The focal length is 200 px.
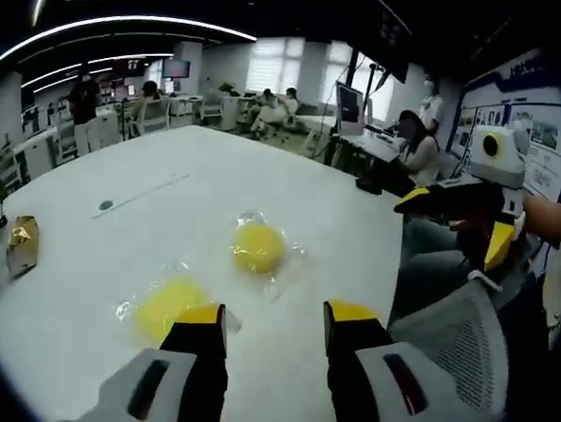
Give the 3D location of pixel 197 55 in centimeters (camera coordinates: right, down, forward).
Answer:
(-257.9, -494.1, 456.1)

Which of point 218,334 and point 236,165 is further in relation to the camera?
point 236,165

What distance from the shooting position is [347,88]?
0.765m

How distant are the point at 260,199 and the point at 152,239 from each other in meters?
0.262

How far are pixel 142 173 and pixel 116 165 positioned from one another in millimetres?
169

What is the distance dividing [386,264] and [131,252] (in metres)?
0.478

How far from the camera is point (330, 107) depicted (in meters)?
4.204

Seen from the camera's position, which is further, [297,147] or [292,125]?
[292,125]

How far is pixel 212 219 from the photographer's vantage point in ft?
1.263

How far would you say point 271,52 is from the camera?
13.627 ft

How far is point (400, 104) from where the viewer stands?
11.196ft

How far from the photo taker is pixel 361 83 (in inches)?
145.64

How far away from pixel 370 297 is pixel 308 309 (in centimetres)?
11.2

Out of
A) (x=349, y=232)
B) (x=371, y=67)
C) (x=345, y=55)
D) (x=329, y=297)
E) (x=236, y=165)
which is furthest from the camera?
(x=345, y=55)

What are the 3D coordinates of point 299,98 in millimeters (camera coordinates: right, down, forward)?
(488, -2800, 4443)

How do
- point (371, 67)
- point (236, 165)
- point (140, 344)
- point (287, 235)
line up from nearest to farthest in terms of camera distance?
point (140, 344)
point (287, 235)
point (236, 165)
point (371, 67)

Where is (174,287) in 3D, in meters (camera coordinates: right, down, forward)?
(-0.126, 0.091, 0.204)

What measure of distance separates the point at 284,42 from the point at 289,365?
5.902 meters

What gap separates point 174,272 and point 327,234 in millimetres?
297

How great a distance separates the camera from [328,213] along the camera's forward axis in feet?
1.558

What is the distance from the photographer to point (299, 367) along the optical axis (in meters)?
0.185

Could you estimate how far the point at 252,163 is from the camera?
653 mm

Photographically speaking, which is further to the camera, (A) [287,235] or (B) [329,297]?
(A) [287,235]
